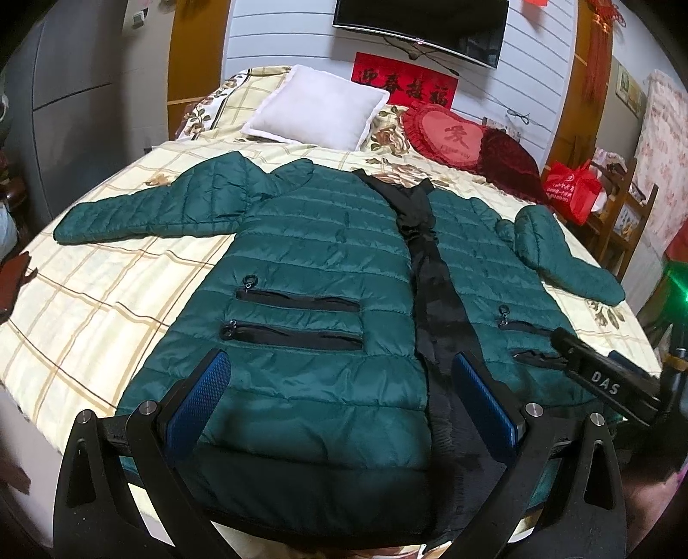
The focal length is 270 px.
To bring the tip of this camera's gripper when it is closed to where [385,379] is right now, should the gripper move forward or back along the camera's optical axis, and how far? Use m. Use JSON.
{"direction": "forward", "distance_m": 0.035}

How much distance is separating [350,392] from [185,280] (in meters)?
0.217

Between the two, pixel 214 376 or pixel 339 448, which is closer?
pixel 214 376

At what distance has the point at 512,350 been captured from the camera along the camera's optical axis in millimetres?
217

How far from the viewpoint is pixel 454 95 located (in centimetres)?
94.4

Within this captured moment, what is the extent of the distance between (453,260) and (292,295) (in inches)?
8.23

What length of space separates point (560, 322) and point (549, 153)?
138.8cm

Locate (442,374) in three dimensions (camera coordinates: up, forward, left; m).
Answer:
(-0.072, 0.186, -0.079)

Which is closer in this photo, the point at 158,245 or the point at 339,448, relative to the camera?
the point at 339,448

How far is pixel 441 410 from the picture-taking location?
5.89 inches

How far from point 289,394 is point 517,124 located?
153.0 cm

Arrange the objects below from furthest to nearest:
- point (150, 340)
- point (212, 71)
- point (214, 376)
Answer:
point (212, 71) → point (150, 340) → point (214, 376)

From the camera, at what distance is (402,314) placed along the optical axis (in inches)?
8.87

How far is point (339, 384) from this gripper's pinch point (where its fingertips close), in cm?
4.3

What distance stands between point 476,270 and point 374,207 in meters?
0.182

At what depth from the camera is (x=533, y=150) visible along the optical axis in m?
1.032

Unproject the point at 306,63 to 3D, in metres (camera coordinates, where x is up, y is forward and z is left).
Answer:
(0.994, 0.901, 0.155)

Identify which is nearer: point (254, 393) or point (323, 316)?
point (254, 393)

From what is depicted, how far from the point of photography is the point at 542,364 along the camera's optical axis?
204 millimetres

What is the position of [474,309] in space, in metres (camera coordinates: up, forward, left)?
(-0.029, 0.249, -0.138)

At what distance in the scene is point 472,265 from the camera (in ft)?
1.047

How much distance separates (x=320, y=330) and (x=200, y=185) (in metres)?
0.301

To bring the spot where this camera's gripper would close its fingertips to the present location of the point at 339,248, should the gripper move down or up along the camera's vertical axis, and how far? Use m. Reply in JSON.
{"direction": "up", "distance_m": 0.071}

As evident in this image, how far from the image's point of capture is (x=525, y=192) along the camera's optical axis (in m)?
0.952

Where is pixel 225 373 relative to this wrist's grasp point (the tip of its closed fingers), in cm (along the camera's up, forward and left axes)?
(-0.6, -2.7, 5.0)

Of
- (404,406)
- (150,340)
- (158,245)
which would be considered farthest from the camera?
(158,245)

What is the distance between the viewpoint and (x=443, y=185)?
64.2cm
